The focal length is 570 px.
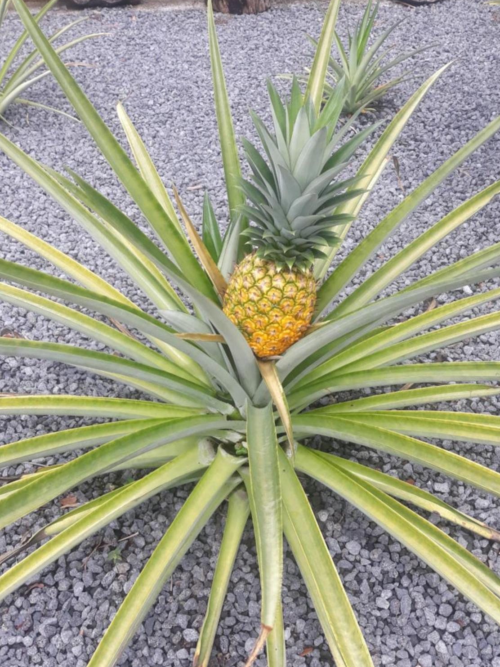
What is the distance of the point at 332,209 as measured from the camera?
1.06m

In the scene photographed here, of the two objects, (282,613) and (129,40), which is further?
(129,40)

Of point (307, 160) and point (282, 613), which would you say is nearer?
point (307, 160)

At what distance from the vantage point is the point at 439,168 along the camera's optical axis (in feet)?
3.91

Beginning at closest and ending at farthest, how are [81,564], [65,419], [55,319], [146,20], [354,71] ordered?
[55,319], [81,564], [65,419], [354,71], [146,20]

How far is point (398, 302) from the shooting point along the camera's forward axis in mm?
899

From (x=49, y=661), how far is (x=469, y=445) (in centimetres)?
120

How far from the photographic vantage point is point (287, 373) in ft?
4.12

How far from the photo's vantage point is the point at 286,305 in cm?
109

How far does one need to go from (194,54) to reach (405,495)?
11.5ft

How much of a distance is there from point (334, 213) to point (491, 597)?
78 centimetres

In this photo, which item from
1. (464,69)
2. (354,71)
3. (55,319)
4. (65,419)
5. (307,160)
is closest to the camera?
(307,160)

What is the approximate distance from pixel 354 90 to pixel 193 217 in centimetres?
123

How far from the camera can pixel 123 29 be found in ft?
13.7

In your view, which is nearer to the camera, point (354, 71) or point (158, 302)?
point (158, 302)

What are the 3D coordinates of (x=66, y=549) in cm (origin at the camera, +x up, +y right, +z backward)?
(-39, -33, -105)

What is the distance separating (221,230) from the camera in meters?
2.46

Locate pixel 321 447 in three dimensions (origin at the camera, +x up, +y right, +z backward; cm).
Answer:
(-32, 20, -159)

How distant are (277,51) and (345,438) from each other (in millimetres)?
3394

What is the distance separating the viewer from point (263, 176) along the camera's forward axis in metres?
1.06

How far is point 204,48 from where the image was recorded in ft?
12.8

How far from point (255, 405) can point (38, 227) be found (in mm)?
1676

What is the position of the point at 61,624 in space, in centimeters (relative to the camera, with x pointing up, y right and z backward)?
(-66, -43, -130)
